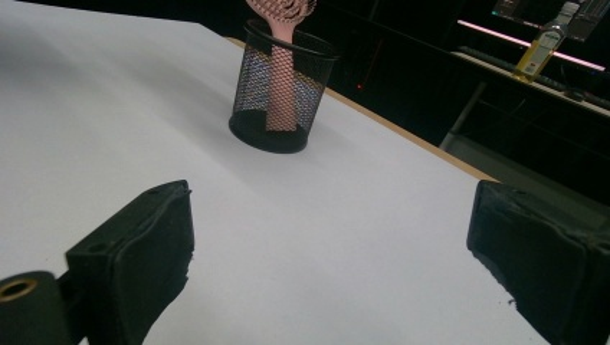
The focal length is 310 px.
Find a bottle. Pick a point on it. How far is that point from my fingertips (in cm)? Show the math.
Where the fingertips would meet: pixel (328, 196), depth ≈ 11.2 cm
Bottle: pixel (551, 35), depth ≈ 101.0 cm
Forward = object depth - fingertip depth = 101.0 - 11.2 = 89.8 cm
Right of the fingertips ≈ 80.0 cm
Down from the fingertips ≈ -45.9 cm
Distance = sqrt(forward^2 + right^2 + down^2) = sqrt(89.8^2 + 80.0^2 + (-45.9)^2) = 128.7 cm
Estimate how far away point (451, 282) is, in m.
0.223
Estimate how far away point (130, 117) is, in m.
0.273
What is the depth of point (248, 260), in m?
0.184
